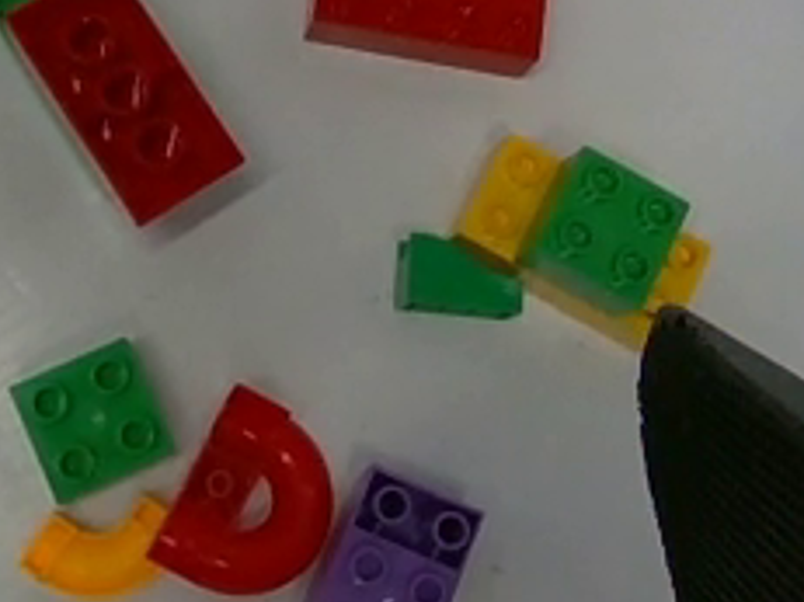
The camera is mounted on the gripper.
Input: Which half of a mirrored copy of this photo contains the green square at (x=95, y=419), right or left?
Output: Right
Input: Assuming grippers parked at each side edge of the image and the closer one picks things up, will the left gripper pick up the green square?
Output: Yes
